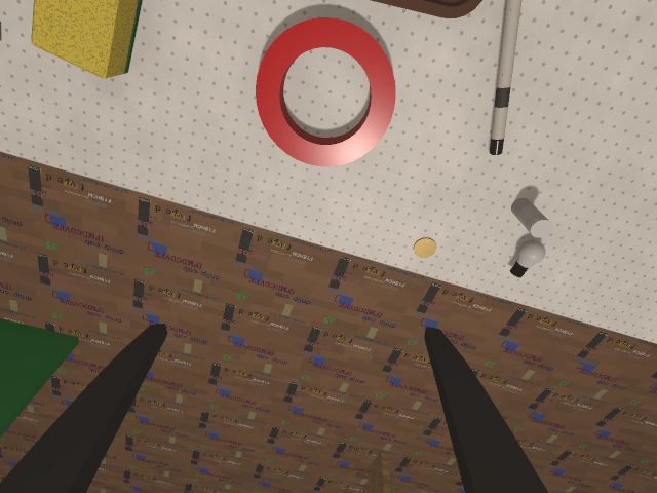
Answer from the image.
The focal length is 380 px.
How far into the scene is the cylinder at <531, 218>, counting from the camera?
approximately 13.5 inches
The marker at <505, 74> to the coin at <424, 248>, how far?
approximately 7.0 inches
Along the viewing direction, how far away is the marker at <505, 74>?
approximately 12.1 inches
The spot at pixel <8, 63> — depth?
approximately 13.0 inches
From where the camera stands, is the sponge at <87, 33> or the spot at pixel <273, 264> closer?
the sponge at <87, 33>
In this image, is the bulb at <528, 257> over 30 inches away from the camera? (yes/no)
no
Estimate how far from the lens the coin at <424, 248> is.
approximately 16.0 inches
